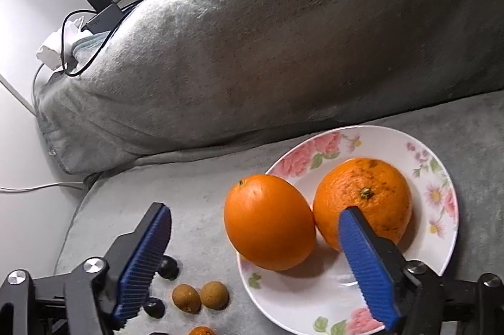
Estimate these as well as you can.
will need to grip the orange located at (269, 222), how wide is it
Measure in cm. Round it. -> 6 cm
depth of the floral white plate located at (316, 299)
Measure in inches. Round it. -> 7 in
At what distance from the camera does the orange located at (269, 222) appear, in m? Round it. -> 0.19 m
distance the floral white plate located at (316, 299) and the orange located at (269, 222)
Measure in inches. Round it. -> 3 in
